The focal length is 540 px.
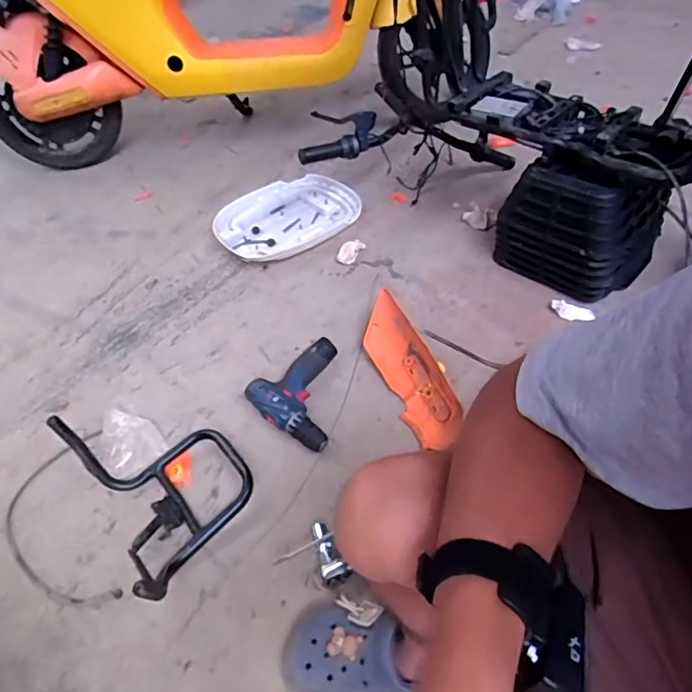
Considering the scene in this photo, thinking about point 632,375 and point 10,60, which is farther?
point 10,60

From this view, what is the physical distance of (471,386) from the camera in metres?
0.99

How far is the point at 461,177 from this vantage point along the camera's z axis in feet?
5.07

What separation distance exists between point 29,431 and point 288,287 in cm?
56.6

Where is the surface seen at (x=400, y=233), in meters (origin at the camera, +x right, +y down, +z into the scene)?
(0.136, -0.277, 1.307)

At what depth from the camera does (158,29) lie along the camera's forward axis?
135.8 cm

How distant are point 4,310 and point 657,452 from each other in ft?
4.38

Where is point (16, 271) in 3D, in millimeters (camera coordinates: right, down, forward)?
(-787, -181, 1308)

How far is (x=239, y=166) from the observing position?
1573 millimetres

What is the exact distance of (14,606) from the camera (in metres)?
0.81

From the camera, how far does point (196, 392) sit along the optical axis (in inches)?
40.56

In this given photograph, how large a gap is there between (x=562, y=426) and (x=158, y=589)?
566 millimetres

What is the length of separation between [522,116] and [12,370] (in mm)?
1140

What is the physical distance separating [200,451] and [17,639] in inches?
13.60

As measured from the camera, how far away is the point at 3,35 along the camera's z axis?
135.6cm

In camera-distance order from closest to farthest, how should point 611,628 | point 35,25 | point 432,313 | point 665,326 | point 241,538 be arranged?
1. point 665,326
2. point 611,628
3. point 241,538
4. point 432,313
5. point 35,25

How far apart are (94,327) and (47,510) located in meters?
0.42

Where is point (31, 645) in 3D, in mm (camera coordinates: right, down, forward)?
(-431, 410, 774)

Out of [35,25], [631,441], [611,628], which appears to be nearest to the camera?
[631,441]

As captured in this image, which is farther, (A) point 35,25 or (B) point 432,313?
(A) point 35,25

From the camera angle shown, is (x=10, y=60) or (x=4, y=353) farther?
(x=10, y=60)

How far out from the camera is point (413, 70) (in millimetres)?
1625

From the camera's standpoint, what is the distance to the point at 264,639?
0.75m
